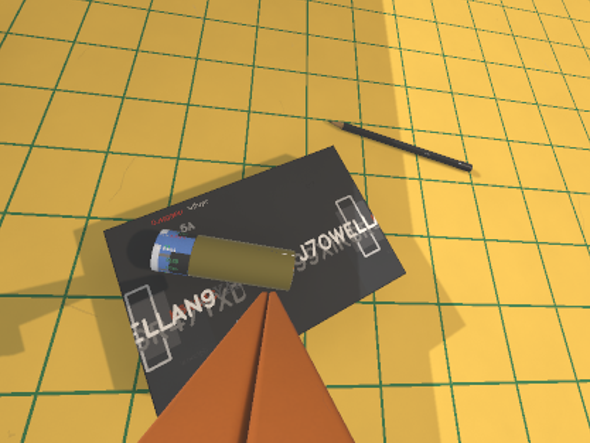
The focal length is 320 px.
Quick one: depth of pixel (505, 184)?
Approximately 27.1 cm.
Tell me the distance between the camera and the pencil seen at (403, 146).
Approximately 25.8 cm.
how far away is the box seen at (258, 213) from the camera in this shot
Approximately 19.4 cm.
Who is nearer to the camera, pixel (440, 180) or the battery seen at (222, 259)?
The battery seen at (222, 259).
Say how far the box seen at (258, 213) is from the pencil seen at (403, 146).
Approximately 14.3 cm.
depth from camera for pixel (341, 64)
Approximately 28.0 cm.
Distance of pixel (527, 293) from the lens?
Approximately 24.7 cm.
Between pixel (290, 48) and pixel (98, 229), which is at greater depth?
Pixel (290, 48).
